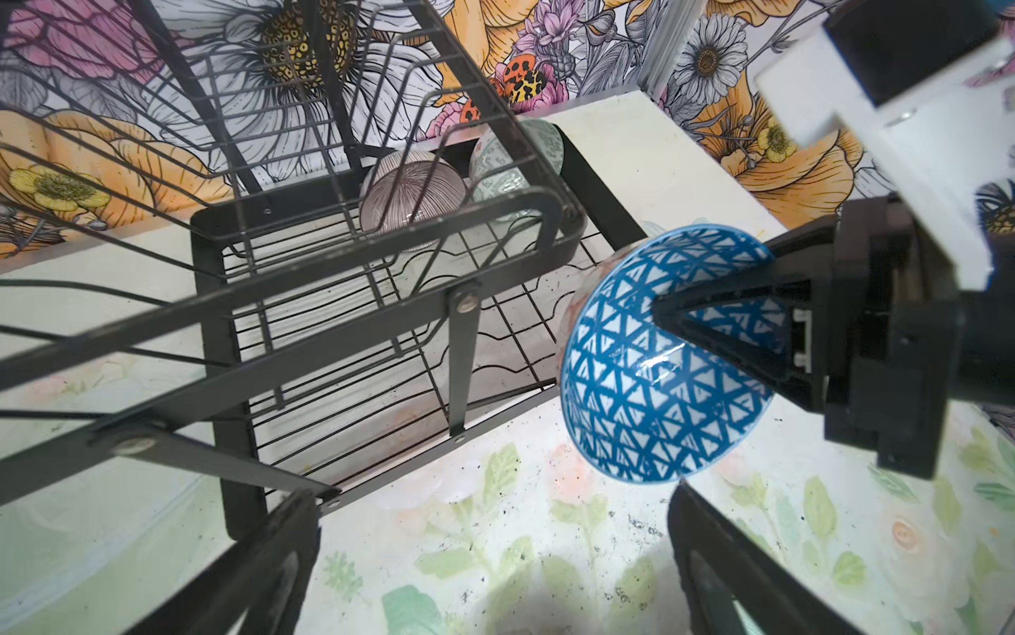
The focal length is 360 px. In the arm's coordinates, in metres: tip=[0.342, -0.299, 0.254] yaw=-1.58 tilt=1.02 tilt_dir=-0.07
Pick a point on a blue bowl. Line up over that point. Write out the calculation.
Blue bowl: pixel (661, 406)
Where the gripper would land: (464, 532)
Offset right in the image ≈ 0.108 m
Offset up in the image ≈ 0.055 m
Image right, in the arm's axes = (cos(yaw), sin(yaw)) = (cos(-1.58), sin(-1.58)) = (-0.009, -1.000)
Image up, in the arm's axes = (-sin(yaw), cos(yaw)) = (1.000, -0.009)
Move = offset right * image right + offset up * image up = 0.108 * (-0.009, -1.000) + 0.055 * (1.000, -0.009) = (0.054, -0.108) m
Target = tip + move = (0.342, -0.299) + (0.054, -0.108) = (0.396, -0.407) m
Length of the move = sqrt(0.054^2 + (-0.108)^2) = 0.121 m
Lined up before the move (within 0.02 m)? 0.121 >= 0.02, so no
